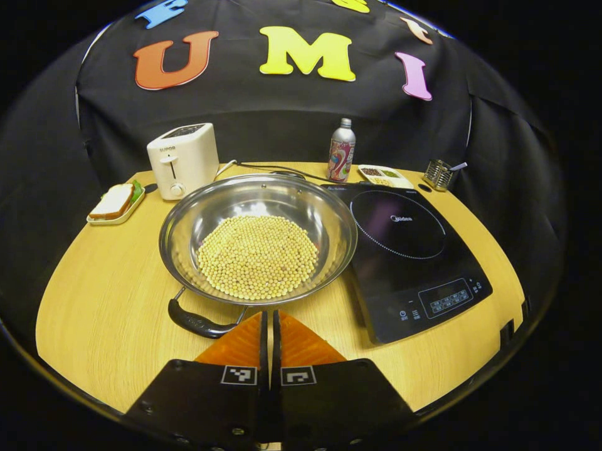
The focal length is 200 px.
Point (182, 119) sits 48.6 centimeters from the camera.
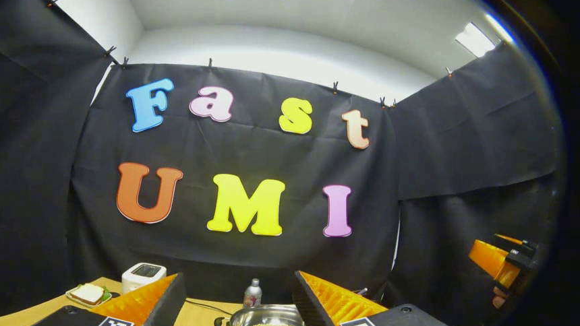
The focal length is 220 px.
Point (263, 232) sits 92.0 centimeters from the camera.
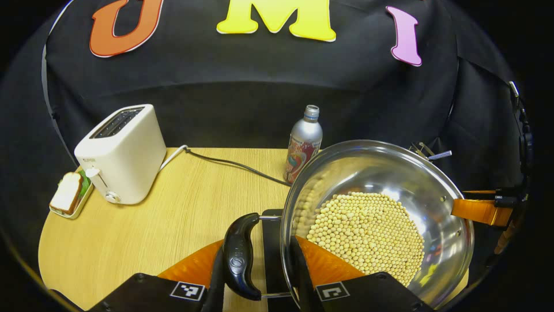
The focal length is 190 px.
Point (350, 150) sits 21.5 centimeters from the camera.
